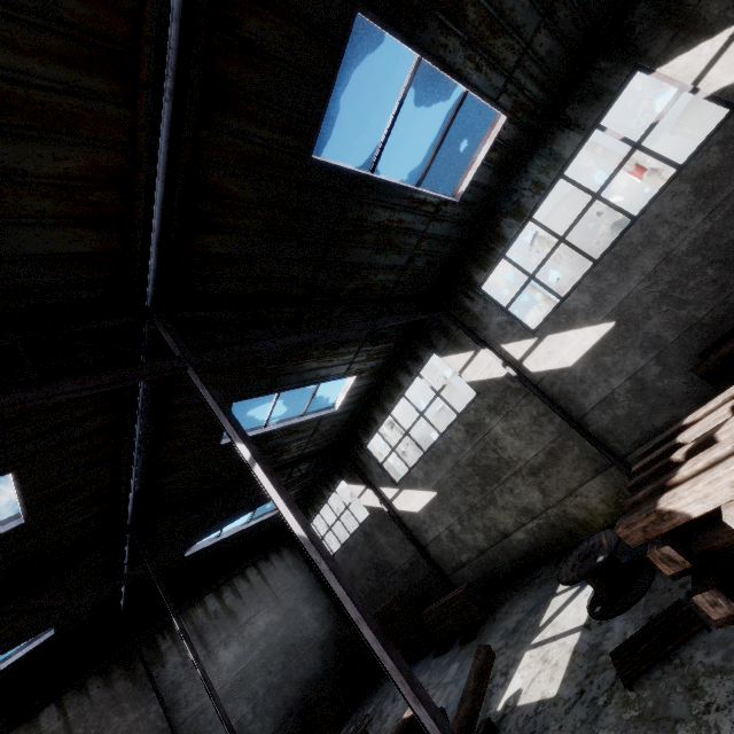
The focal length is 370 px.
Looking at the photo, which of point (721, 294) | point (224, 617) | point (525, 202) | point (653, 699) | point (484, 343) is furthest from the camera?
point (224, 617)

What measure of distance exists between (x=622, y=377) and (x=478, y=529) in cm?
681

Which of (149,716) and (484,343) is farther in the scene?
(149,716)

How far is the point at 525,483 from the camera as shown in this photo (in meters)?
11.0

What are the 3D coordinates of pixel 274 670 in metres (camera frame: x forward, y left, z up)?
(16.23, 4.08, -13.42)

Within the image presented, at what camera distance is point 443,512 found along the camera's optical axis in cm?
1331

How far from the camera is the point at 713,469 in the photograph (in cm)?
337

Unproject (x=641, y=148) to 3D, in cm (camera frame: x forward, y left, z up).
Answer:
(775, -580, 461)

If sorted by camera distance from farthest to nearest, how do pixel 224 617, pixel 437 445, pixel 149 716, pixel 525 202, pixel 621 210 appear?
pixel 224 617
pixel 149 716
pixel 437 445
pixel 525 202
pixel 621 210

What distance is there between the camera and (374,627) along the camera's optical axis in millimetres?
3980

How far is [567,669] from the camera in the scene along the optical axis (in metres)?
6.40

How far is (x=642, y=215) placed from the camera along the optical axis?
7926mm

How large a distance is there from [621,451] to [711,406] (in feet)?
16.9

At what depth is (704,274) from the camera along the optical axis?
7500 millimetres

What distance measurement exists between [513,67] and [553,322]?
5.62 meters

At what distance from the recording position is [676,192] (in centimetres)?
751

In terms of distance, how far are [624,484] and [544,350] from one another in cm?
389

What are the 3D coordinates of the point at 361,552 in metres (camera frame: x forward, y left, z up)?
(16.97, 0.24, -8.56)

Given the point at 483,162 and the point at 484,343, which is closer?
the point at 483,162

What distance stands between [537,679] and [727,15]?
41.2 ft

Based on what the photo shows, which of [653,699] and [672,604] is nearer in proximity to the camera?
[653,699]

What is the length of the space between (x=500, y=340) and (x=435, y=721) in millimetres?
8747

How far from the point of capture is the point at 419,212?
843 centimetres
